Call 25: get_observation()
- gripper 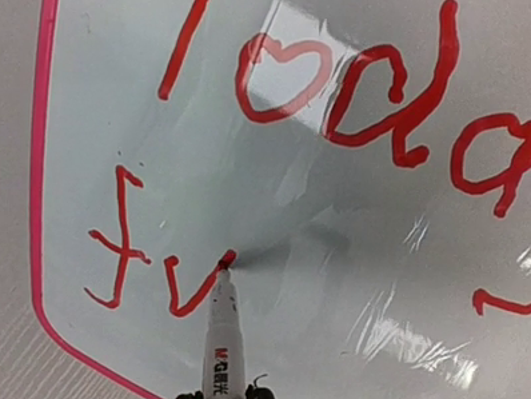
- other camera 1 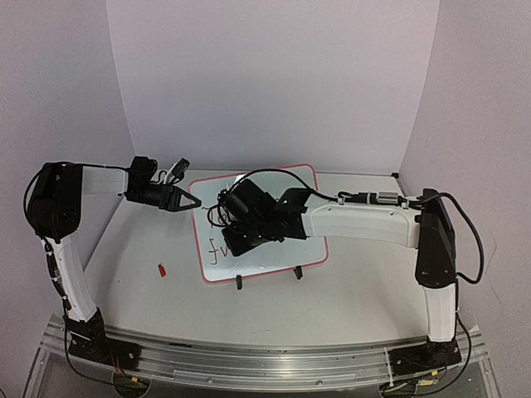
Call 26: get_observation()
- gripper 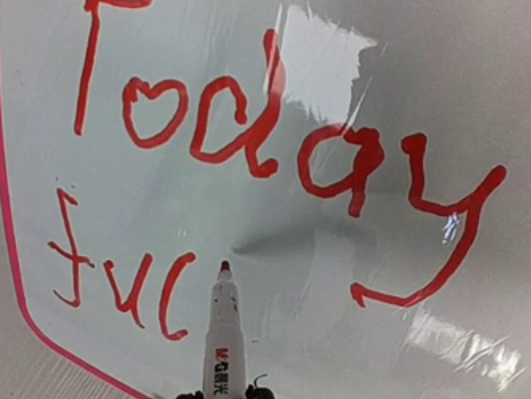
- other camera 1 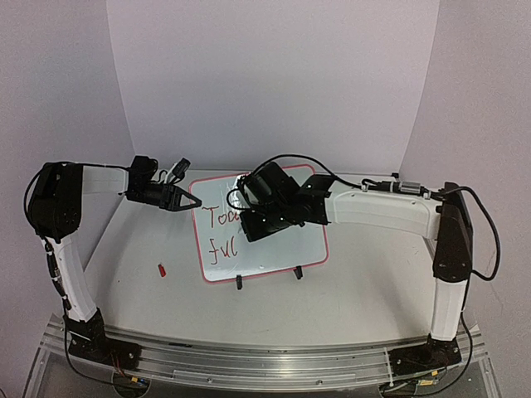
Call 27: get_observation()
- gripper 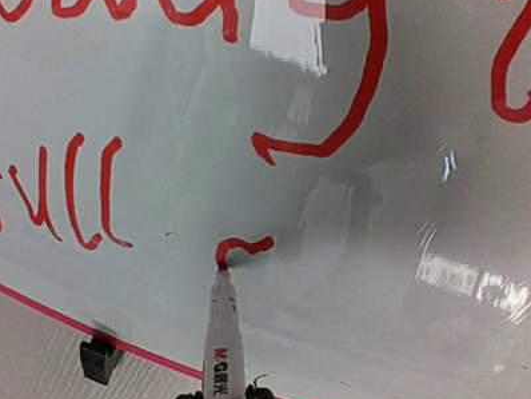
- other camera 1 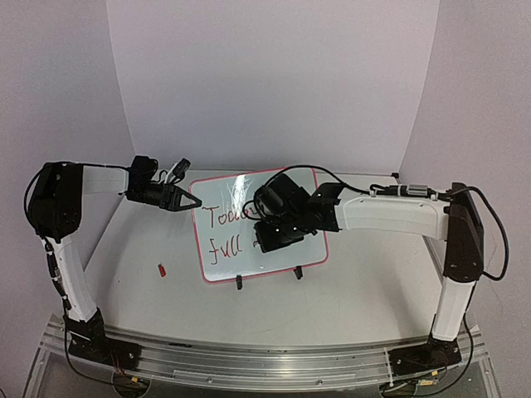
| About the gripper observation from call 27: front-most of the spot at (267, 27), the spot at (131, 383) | The spot at (267, 27). |
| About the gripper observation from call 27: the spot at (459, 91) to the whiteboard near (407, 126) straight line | 1.5 cm. |
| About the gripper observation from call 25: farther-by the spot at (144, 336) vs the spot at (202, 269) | 2.7 cm. |
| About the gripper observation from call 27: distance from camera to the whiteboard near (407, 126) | 10.7 cm. |
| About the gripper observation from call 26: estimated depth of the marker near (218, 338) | 11.8 cm. |
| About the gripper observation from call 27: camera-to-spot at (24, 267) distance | 19.7 cm. |
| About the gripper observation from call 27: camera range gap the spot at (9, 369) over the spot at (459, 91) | 13.4 cm. |
